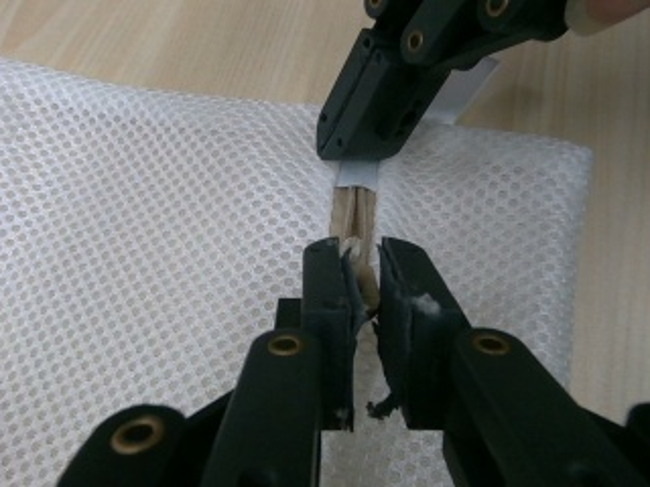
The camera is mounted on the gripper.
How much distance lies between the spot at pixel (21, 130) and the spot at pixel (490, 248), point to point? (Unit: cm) About 17 cm.
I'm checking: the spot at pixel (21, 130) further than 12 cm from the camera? Yes.
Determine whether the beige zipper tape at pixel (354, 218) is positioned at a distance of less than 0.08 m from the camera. No.
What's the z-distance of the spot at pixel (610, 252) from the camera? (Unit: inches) About 5 in.
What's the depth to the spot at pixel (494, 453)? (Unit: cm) About 5 cm.
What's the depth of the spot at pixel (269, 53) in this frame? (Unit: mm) About 177 mm.
